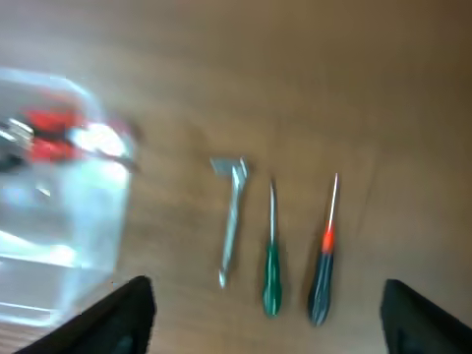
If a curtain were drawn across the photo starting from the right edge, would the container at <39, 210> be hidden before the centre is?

No

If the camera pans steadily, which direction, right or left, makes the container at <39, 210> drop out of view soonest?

Right

